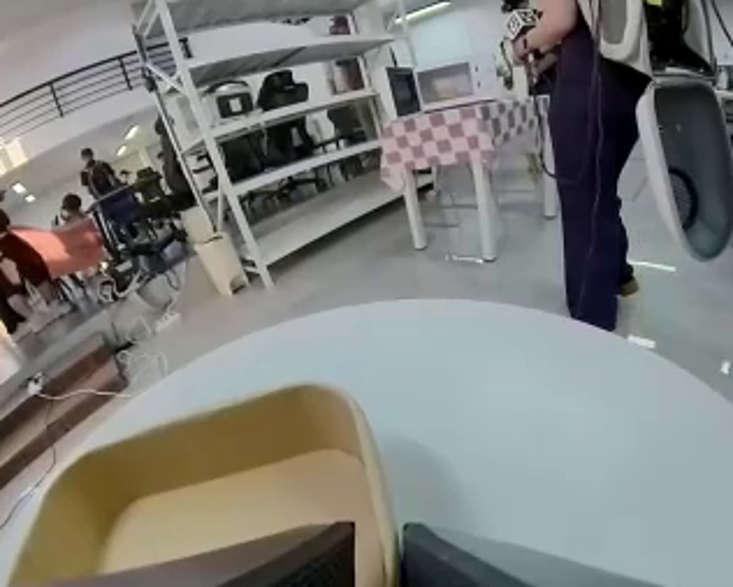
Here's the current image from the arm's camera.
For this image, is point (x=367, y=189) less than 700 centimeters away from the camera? yes
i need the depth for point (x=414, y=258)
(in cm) 202.6 centimeters
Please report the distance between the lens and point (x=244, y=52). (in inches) 76.3 inches
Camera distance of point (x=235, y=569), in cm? 6.3 centimeters
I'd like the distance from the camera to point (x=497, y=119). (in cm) 148.8 centimeters
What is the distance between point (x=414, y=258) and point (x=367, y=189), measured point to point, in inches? 52.4 inches
